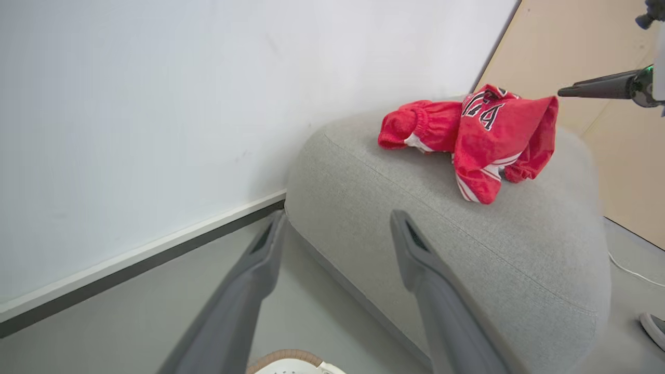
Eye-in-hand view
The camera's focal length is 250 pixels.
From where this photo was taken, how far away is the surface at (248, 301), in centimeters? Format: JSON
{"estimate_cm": 7.2}
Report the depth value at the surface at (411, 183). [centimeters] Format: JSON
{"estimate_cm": 39.6}
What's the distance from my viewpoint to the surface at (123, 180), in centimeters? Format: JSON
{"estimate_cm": 39.0}
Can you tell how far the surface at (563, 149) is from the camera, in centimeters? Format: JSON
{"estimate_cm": 61.2}
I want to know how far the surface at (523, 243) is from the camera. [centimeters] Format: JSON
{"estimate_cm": 33.6}
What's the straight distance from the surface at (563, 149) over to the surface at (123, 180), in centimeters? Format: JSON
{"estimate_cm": 94.4}
